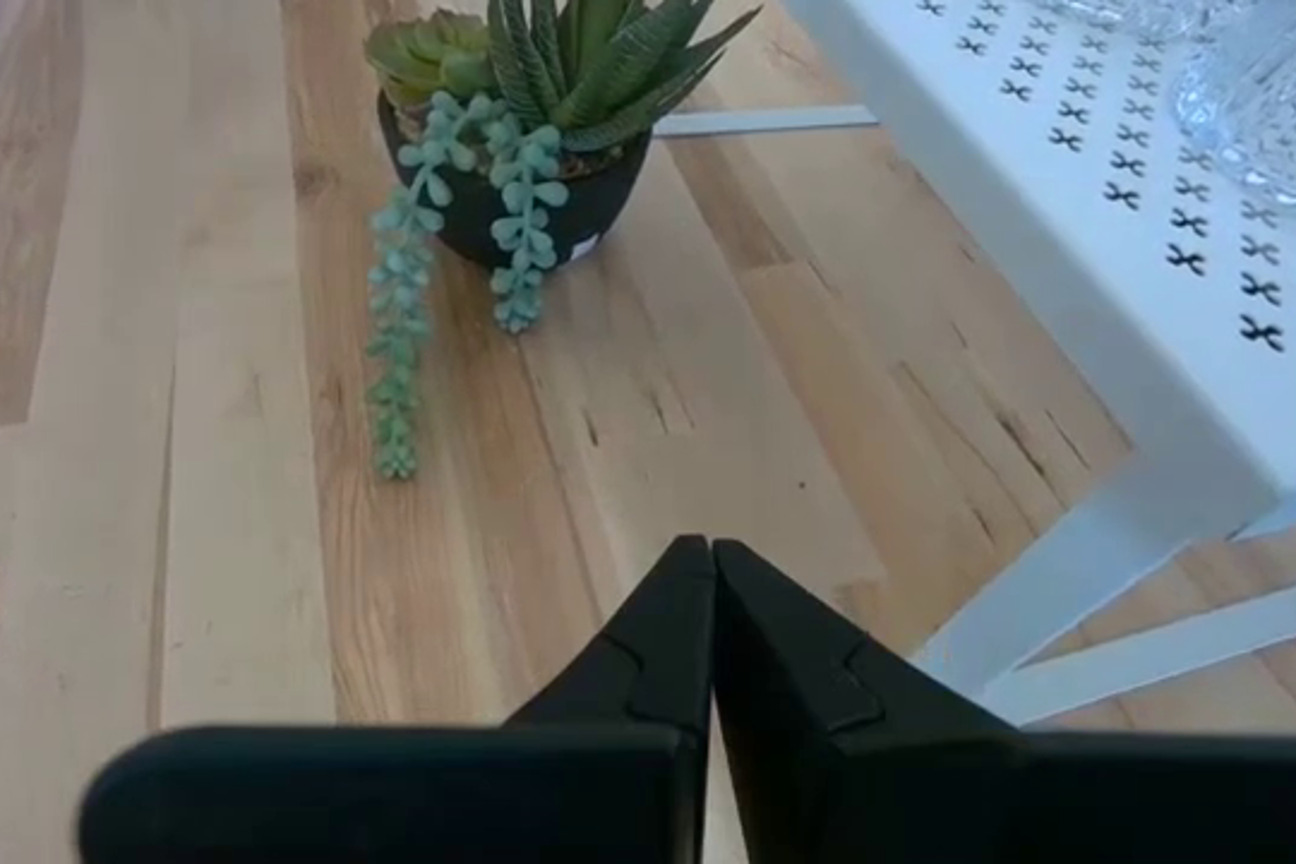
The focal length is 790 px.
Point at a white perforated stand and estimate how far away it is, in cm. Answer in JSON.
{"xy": [1220, 313], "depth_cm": 11.5}
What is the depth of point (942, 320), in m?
0.34
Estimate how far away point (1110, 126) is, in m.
0.14
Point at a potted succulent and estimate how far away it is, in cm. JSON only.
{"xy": [526, 97], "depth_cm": 25.8}
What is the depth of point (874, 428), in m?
0.30
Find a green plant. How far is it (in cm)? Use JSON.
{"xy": [601, 68], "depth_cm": 24.9}
